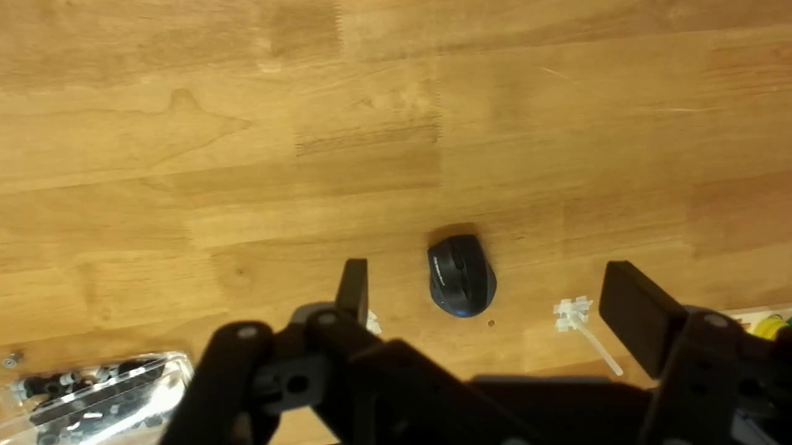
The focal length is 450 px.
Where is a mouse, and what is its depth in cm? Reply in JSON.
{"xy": [463, 285], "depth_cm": 47.5}
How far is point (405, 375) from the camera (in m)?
0.088
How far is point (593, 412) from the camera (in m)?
0.087
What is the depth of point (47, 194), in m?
0.402
